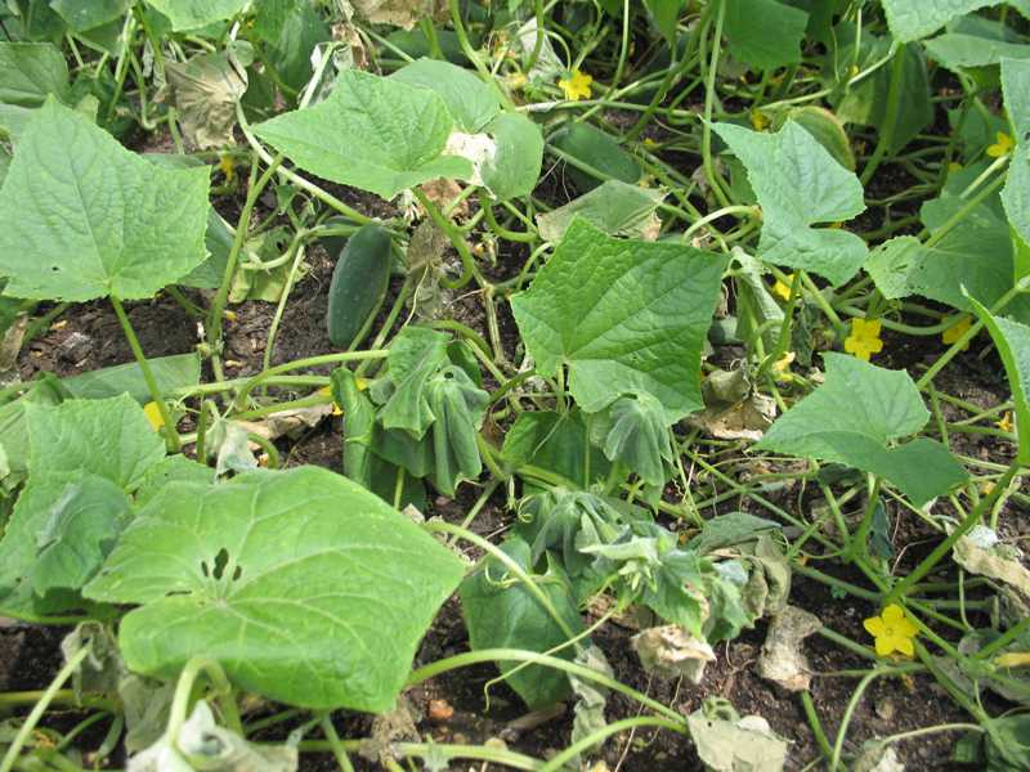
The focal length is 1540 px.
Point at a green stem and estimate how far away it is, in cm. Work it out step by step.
Location: (147, 376)
Endpoints: (112, 295), (178, 450)
Apparent size = sqrt((178 - 112)^2 + (450 - 295)^2) = 168 px
Real size: about 11.1 cm
Depth = focal length * real size / apparent size = 1540 * 11.1 / 168 = 101.8 cm
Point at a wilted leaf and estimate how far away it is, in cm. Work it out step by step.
Location: (788, 649)
Endpoints: (782, 686), (795, 606)
Apparent size = sqrt((795 - 782)^2 + (686 - 606)^2) = 81 px
Real size: about 5.1 cm
Depth = focal length * real size / apparent size = 1540 * 5.1 / 81 = 97.0 cm
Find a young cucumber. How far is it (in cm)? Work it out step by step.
Location: (358, 283)
Endpoints: (337, 345), (377, 225)
Apparent size = sqrt((377 - 337)^2 + (345 - 225)^2) = 126 px
Real size: about 9.4 cm
Depth = focal length * real size / apparent size = 1540 * 9.4 / 126 = 114.9 cm
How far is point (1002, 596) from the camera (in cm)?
99.9
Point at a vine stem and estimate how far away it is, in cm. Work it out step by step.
Location: (543, 661)
Endpoints: (417, 669), (683, 718)
Apparent size = sqrt((683 - 417)^2 + (718 - 669)^2) = 270 px
Real size: about 15.4 cm
Depth = focal length * real size / apparent size = 1540 * 15.4 / 270 = 87.8 cm
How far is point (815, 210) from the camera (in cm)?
101.4
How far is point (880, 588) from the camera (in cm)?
101.6
